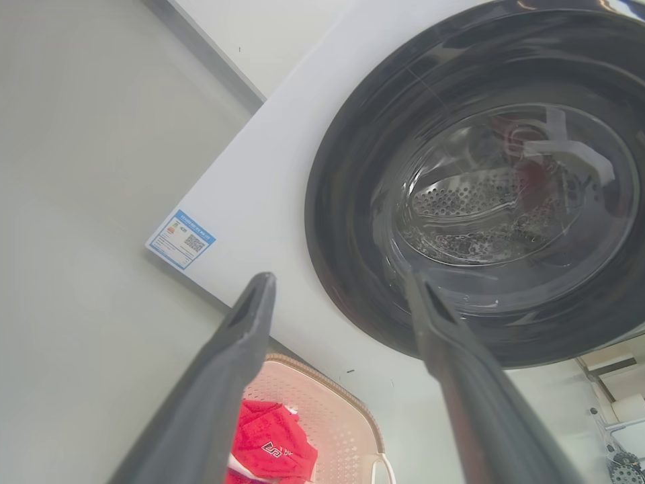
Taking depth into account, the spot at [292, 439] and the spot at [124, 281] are 37.0 cm apart.
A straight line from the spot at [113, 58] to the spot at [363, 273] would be 81.4 cm long.
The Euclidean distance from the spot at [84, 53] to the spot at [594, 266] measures 104.9 cm.
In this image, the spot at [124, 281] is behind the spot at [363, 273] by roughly 8.4 cm.
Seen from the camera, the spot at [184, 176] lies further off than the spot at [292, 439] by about 25.8 cm.
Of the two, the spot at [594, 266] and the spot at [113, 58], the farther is the spot at [113, 58].
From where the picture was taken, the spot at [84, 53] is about 75.3 cm away.
